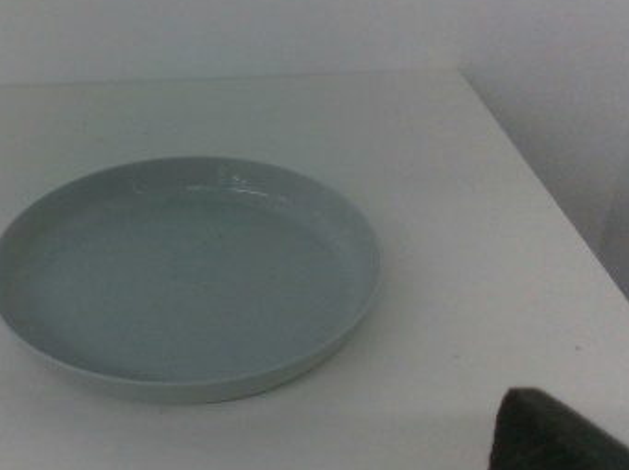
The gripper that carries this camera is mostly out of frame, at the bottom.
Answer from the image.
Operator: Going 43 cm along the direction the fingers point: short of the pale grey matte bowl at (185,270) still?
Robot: no
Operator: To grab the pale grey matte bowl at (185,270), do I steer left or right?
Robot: left
